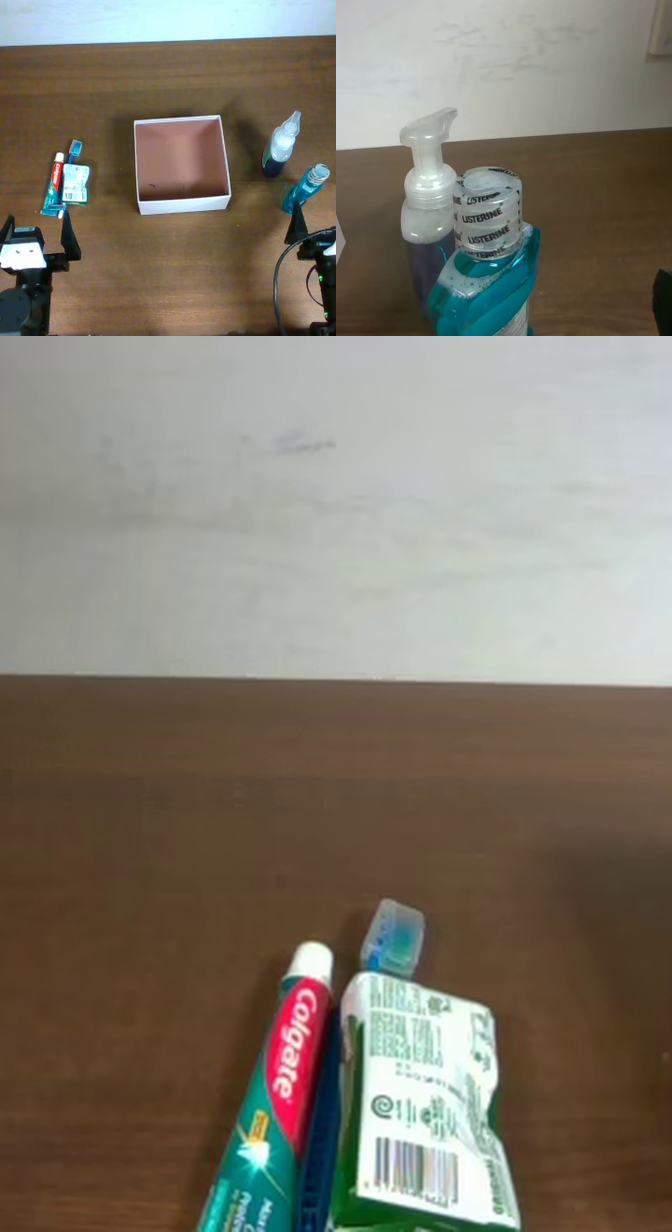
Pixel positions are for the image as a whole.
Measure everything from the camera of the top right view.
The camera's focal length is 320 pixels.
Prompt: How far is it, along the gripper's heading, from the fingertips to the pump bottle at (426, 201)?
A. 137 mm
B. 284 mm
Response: A.

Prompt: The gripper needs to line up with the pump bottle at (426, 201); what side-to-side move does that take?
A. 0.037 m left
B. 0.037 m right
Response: A.

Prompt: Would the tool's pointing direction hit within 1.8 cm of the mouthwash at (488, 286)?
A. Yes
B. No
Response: B.

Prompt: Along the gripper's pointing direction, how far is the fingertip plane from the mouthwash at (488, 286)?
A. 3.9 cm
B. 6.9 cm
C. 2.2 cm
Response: A.

